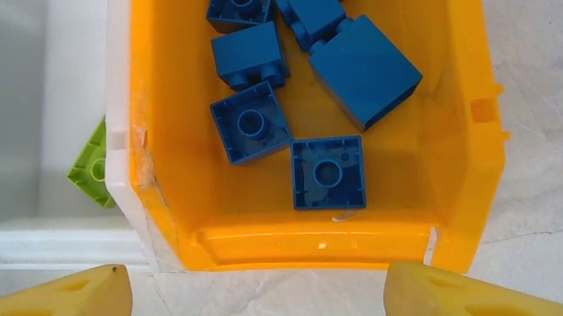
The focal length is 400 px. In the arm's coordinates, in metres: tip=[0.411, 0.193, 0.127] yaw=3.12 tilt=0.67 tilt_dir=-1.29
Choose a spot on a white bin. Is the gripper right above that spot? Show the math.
White bin: at (35, 236)
Spot straight below the gripper: (296, 251)
Offset right in the picture ≈ -0.125 m
Offset up in the picture ≈ 0.004 m
Picture right, in the arm's axes = (cos(yaw), sin(yaw)) = (cos(3.12), sin(3.12)) = (-1.000, 0.022)
Picture up, in the arm's axes = (-sin(yaw), cos(yaw)) = (-0.022, -1.000)
Move = offset right * picture right + offset up * picture up = -0.125 * (-1.000, 0.022) + 0.004 * (-0.022, -1.000) = (0.125, -0.007) m
Target = tip + move = (0.411, 0.193) + (0.125, -0.007) = (0.536, 0.186) m
Length of the move = sqrt(0.125^2 + (-0.007)^2) = 0.125 m
Lined up (within 0.02 m)? 0.125 >= 0.02, so no
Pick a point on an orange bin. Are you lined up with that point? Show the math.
Orange bin: at (461, 94)
Spot straight below the gripper: (296, 251)
Offset right in the picture ≈ 0.058 m
Offset up in the picture ≈ 0.050 m
Picture right, in the arm's axes = (cos(yaw), sin(yaw)) = (cos(3.12), sin(3.12)) = (-1.000, 0.022)
Picture up, in the arm's axes = (-sin(yaw), cos(yaw)) = (-0.022, -1.000)
Move = offset right * picture right + offset up * picture up = 0.058 * (-1.000, 0.022) + 0.050 * (-0.022, -1.000) = (-0.059, -0.049) m
Target = tip + move = (0.411, 0.193) + (-0.059, -0.049) = (0.352, 0.144) m
Length of the move = sqrt((-0.059)^2 + (-0.049)^2) = 0.077 m
Lined up (within 0.02 m)? 0.077 >= 0.02, so no
